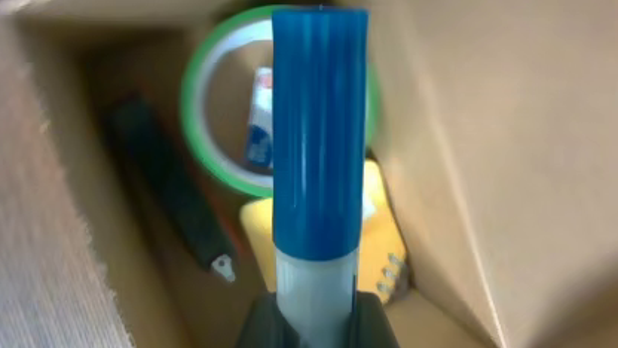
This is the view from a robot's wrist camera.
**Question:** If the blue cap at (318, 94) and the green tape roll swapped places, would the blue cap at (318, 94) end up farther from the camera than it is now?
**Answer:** Yes

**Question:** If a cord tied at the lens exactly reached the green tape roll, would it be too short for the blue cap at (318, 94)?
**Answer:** No

